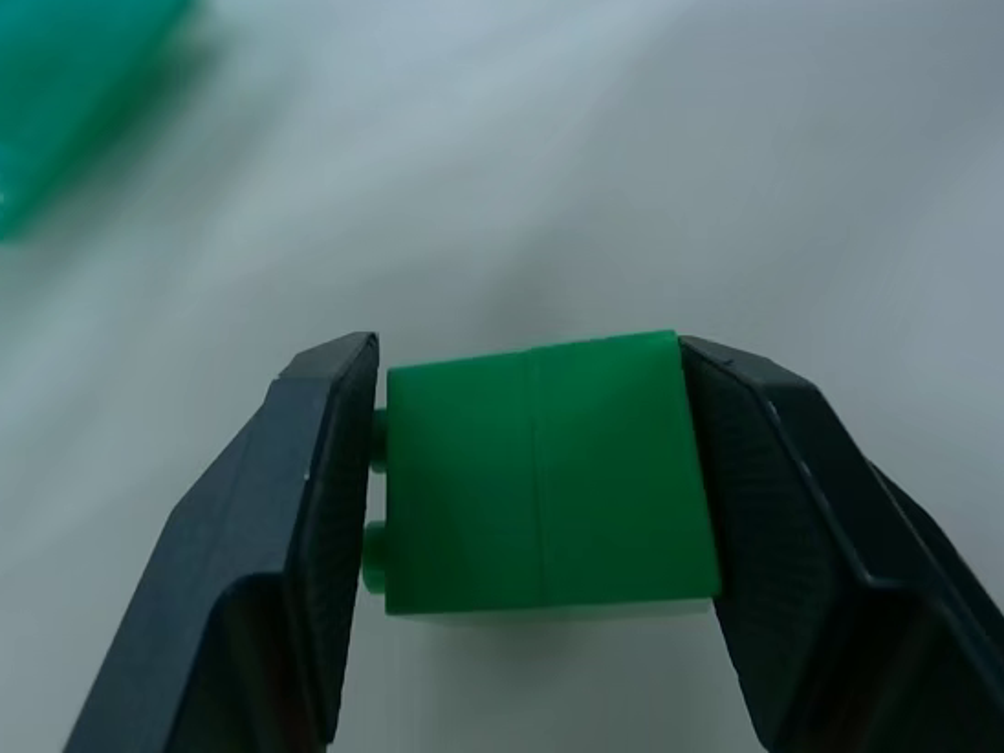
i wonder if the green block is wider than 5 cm No
